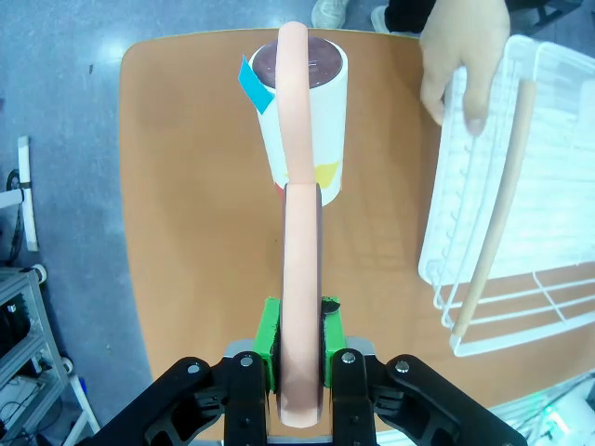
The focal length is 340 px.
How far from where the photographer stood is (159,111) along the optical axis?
0.366 meters

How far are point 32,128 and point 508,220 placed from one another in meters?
1.617

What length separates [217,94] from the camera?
0.367 meters

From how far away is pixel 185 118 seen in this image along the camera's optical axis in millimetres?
370

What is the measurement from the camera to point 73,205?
1154 millimetres

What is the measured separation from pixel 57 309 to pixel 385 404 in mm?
1640

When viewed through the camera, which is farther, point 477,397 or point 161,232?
point 477,397

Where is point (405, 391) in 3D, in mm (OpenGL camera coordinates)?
(34, -51, -93)

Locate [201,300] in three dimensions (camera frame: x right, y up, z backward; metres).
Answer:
(-0.124, -0.094, -0.420)

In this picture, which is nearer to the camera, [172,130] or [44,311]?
[172,130]

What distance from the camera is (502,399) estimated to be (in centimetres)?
49.7

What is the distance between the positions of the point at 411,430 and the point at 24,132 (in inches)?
63.92

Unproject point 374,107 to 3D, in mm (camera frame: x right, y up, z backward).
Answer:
(93, 146, -381)

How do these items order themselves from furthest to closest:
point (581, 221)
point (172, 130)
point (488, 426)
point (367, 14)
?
point (367, 14) → point (581, 221) → point (172, 130) → point (488, 426)

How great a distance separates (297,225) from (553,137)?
475 mm

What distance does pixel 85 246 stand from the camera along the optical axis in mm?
1193

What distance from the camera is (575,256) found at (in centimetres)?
44.5

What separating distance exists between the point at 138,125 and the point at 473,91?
0.366 m

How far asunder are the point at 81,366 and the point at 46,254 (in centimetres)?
57.9

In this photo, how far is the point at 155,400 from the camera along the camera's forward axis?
85mm

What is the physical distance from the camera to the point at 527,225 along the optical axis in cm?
42.5

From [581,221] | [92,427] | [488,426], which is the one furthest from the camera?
[92,427]

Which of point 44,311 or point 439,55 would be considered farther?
point 44,311
